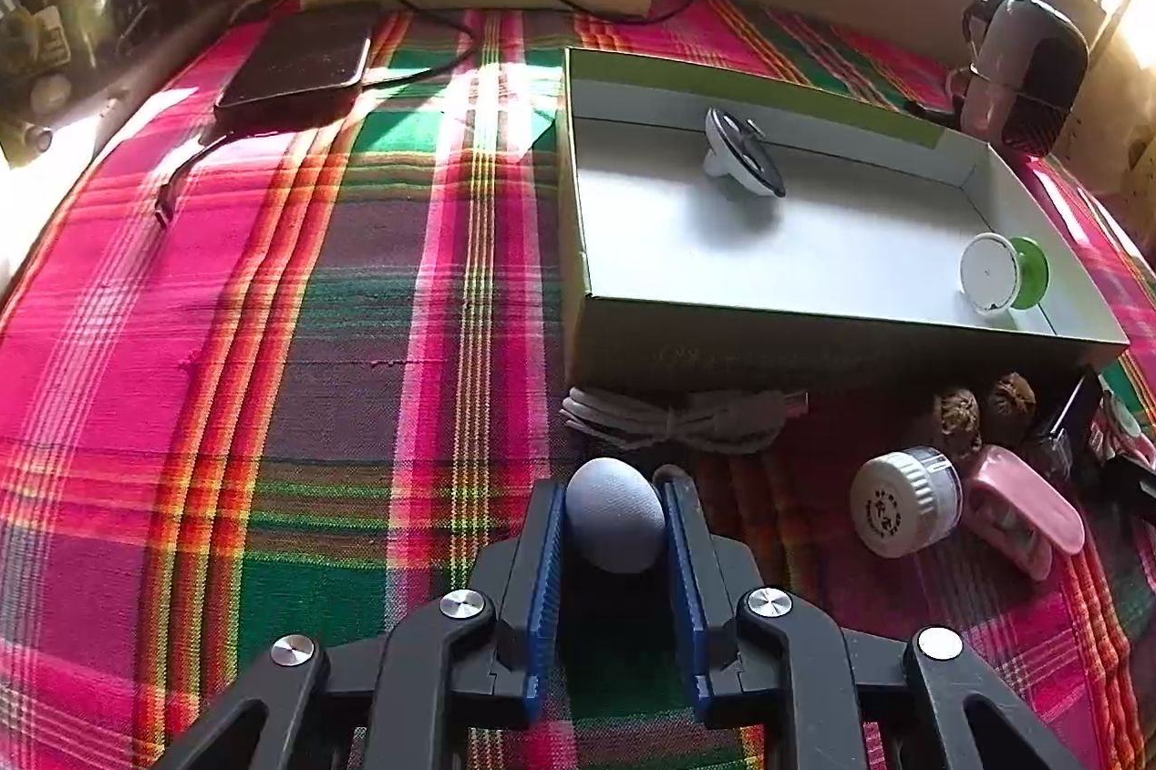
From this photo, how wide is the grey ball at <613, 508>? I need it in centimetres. Roughly 1.9 cm
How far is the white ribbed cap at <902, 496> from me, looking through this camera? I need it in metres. Roughly 0.120 m
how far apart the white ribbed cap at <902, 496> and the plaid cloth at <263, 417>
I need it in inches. Roughly 6.5 in
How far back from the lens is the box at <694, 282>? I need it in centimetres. Roughly 18.4 cm
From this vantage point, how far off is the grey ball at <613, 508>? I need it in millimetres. Roughly 107 mm
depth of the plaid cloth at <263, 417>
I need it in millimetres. Roughly 130 mm
